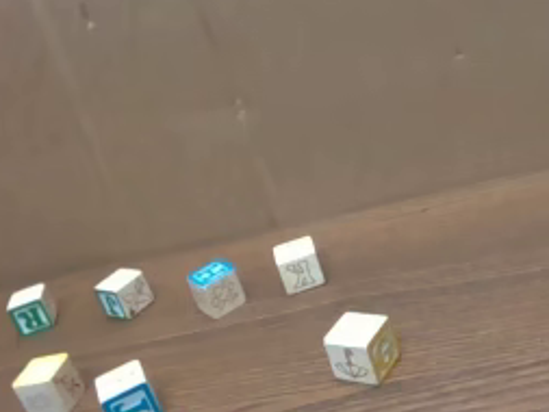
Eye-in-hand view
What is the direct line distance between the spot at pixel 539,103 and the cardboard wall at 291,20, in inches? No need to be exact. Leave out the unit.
9
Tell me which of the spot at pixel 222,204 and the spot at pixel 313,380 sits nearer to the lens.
spot at pixel 313,380
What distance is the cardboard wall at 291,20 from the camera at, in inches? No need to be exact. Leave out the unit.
23
